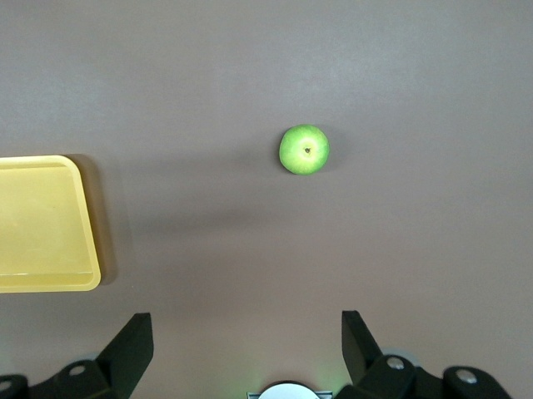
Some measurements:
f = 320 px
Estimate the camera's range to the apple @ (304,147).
489 mm
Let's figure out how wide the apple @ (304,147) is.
78 mm
